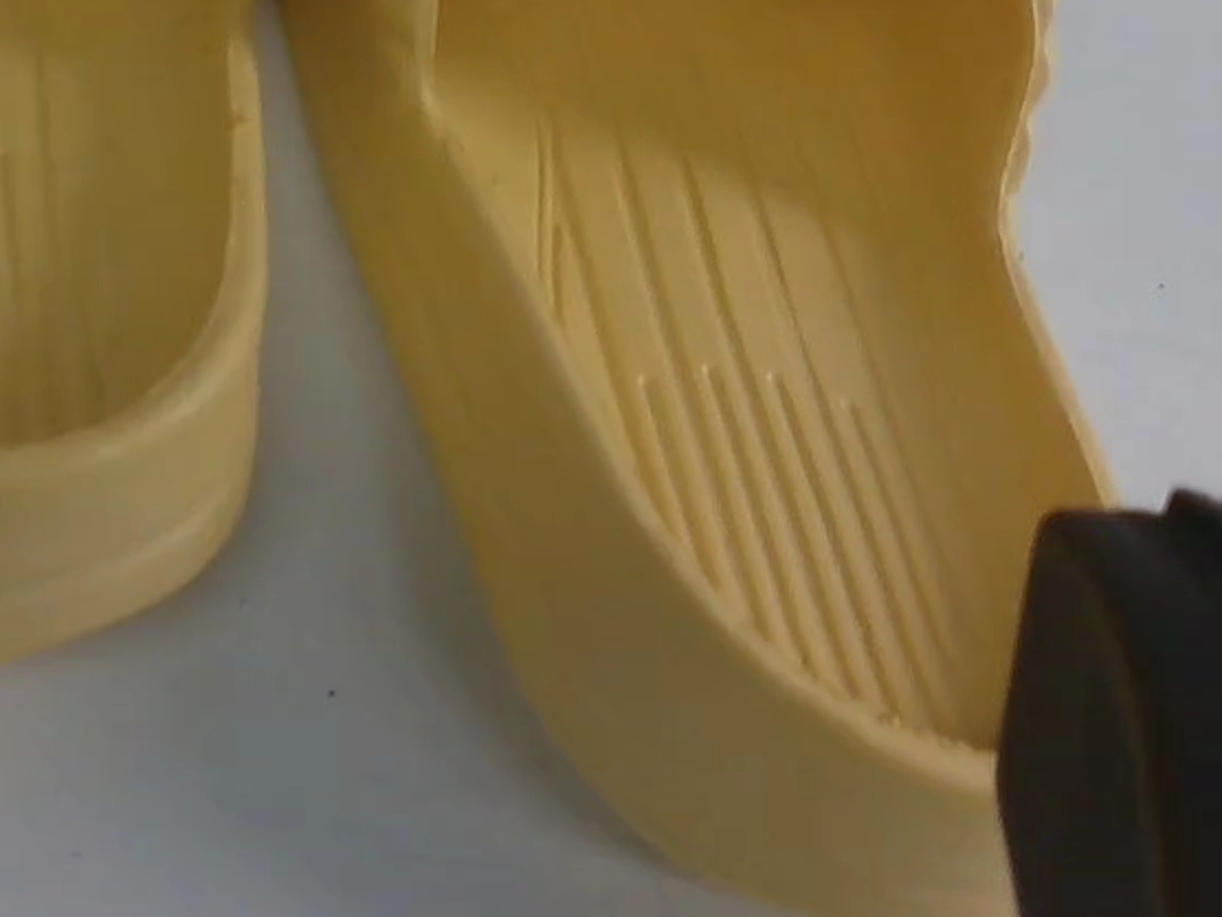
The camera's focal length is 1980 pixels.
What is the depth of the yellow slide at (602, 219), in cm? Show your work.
True size ≈ 9.3 cm
Endpoints: (352, 248), (1023, 172)
Apparent size = √((1023 − 352)² + (248 − 172)²) = 675 px
Depth = focal length × true size ÷ apparent size = 1980 × 9.3 ÷ 675 = 27.3 cm
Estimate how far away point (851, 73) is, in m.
0.288
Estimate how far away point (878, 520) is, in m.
0.238
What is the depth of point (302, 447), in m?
0.239
